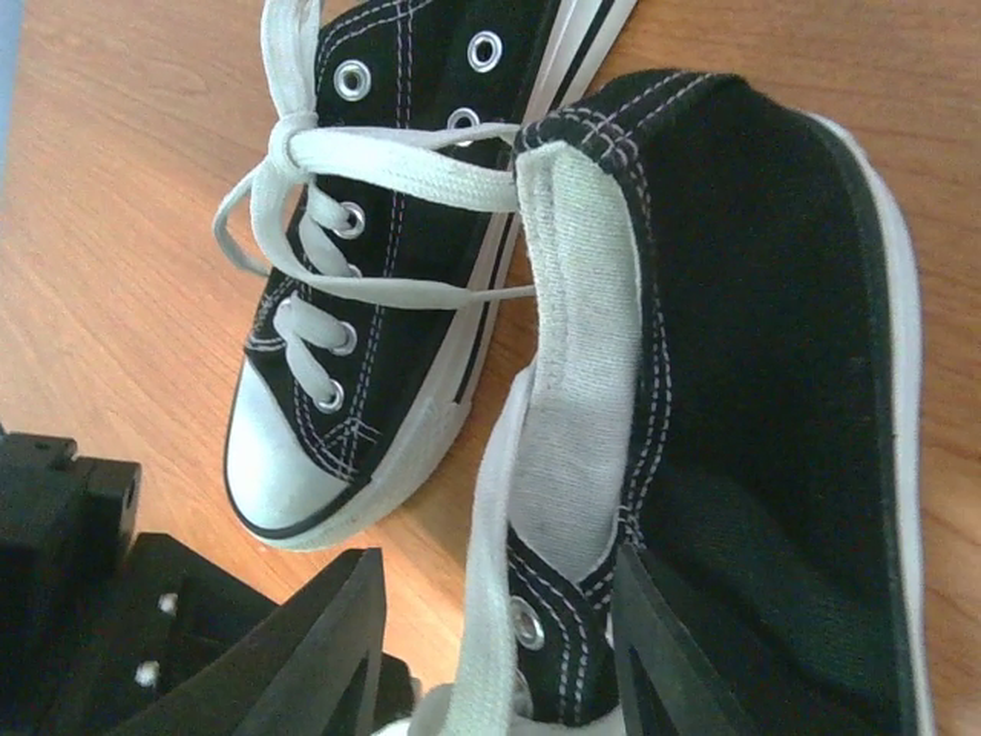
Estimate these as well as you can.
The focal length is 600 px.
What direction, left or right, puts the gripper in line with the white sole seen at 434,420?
left
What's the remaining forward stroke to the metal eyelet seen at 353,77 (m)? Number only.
0.094
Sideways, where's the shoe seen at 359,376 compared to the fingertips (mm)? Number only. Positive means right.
-40
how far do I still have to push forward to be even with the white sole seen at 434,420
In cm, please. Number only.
8.0
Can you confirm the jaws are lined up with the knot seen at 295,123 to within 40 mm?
No.
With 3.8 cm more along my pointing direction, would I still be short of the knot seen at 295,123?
Yes.
